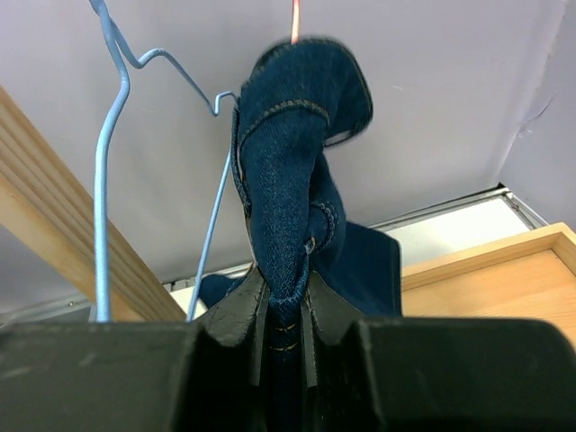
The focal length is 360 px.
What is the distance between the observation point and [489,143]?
0.633 m

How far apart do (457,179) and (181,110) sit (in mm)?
525

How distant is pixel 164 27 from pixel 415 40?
1.026 ft

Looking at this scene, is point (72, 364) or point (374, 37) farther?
point (374, 37)

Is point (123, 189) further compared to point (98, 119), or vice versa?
point (123, 189)

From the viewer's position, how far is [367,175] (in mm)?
619

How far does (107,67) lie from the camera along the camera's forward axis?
398mm

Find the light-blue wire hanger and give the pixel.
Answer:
(103,225)

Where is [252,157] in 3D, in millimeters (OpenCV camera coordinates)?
(-11, -20, 121)

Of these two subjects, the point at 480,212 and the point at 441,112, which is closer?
the point at 441,112

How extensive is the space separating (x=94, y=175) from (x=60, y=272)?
0.359 m

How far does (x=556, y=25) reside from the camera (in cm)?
49.1

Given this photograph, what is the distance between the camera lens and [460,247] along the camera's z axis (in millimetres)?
618

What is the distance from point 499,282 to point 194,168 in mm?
504

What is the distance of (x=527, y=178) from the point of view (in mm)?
641

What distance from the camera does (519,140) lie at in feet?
2.076

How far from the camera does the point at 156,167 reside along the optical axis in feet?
1.671

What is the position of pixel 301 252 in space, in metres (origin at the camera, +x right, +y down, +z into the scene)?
(0.005, 0.012, 0.111)
